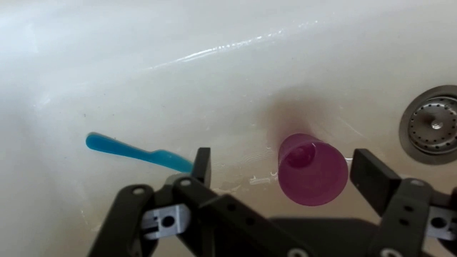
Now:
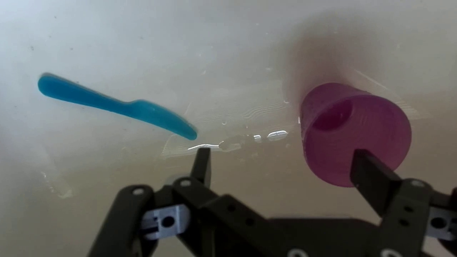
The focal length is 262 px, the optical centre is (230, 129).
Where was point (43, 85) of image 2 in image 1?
[89, 141]
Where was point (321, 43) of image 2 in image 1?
[288, 107]
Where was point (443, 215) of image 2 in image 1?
on the gripper
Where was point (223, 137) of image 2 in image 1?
[222, 176]
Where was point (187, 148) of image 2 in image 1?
hidden
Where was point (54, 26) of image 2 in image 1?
[103, 100]
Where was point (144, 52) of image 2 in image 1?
[165, 116]
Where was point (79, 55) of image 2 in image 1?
[118, 119]
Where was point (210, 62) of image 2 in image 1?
[211, 121]
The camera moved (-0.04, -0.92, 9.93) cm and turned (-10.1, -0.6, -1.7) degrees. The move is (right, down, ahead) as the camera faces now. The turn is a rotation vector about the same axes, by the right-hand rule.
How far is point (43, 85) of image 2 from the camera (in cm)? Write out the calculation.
Match in image 1: (89, 141)
Lens distortion: small
Corrected for the turn = (89, 141) rotated by (10.1, 0.6, 1.7) degrees = (92, 90)
Shift in x = 92 − 43 = 49 px
Pixels from centre = 92 − 230 = -138 px
Depth = (focal length × move right − pixels from centre × move ahead) / shift = (262 × (-0.04) − (-138) × 9.93) / 49 = (-10.48 − (-1370.34)) / 49 = 1359.86 / 49 = 27.8 cm
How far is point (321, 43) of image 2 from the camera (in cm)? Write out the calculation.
Match in image 1: (288, 107)
Lens distortion: small
Corrected for the turn = (288, 107) rotated by (10.1, 0.6, 1.7) degrees = (294, 61)
Shift in x = 294 − 321 = -27 px
Pixels from centre = 294 − 230 = 64 px
Depth = (focal length × move right − pixels from centre × move ahead) / shift = (262 × (-0.04) − 64 × 9.93) / (-27) = (-10.48 − 635.52) / (-27) = -646 / (-27) = 23.9 cm
